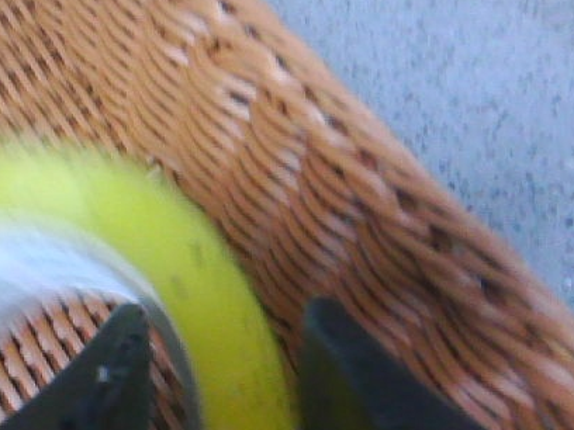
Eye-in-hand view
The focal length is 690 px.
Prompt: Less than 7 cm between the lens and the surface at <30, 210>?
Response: no

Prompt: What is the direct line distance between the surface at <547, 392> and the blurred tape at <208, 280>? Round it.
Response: 6 cm

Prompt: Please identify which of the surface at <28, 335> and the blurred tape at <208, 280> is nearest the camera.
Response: the blurred tape at <208, 280>

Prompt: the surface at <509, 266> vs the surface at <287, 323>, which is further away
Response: the surface at <287, 323>

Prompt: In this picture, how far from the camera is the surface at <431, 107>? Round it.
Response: 23 cm

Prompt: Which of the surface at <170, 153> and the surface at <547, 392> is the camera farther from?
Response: the surface at <170, 153>

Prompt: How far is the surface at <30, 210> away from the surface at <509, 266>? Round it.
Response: 10 cm

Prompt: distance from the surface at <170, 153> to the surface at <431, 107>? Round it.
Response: 9 cm

